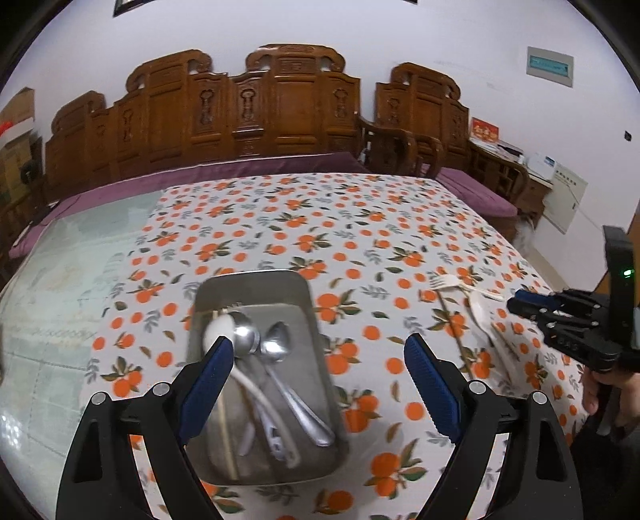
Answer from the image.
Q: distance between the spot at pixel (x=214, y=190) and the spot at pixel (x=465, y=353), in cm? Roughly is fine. Around 61 centimeters, point to point.
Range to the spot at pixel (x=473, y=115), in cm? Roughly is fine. It's roughly 120 centimeters from the lens.
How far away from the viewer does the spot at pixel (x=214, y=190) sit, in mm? Around 548 millimeters.
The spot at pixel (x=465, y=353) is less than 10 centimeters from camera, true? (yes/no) no
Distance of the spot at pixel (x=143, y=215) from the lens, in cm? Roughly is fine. I'd say 46 centimeters.
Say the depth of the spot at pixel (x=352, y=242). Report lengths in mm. It's 413 millimeters away.
